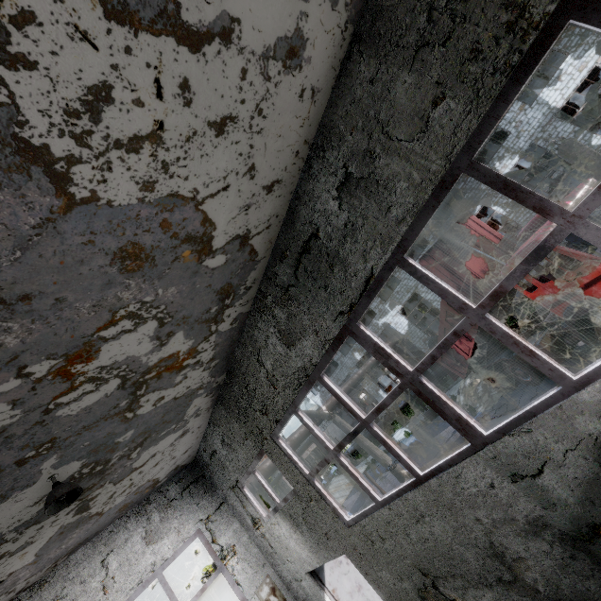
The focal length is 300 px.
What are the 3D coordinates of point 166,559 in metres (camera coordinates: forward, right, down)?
(8.72, -3.85, 7.47)

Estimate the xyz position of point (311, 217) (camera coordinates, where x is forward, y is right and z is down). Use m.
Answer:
(4.62, 0.17, -1.27)

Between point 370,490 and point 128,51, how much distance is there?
272 inches

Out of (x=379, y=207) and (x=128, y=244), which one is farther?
(x=379, y=207)

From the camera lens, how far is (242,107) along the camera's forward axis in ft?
10.2

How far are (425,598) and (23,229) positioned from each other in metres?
8.18

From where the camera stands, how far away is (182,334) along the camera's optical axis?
5.03 meters

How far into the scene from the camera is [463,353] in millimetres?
12720

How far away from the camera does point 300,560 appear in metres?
8.15

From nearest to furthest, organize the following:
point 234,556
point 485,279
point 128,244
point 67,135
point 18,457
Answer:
1. point 67,135
2. point 128,244
3. point 18,457
4. point 234,556
5. point 485,279

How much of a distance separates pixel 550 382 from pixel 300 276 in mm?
10617

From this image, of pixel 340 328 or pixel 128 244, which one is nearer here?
pixel 128 244

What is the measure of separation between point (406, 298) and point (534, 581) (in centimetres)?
2612

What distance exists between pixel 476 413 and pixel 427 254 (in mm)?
8259

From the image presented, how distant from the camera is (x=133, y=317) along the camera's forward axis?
3.95 metres

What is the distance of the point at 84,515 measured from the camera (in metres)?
7.00

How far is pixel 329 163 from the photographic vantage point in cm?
417

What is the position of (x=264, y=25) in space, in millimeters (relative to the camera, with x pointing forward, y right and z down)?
(2715, -327, -2477)

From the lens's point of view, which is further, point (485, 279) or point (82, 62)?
point (485, 279)

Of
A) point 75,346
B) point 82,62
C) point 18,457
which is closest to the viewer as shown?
point 82,62

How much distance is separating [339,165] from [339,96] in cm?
80

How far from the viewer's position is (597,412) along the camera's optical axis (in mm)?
3141

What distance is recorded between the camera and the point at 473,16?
2.82 metres
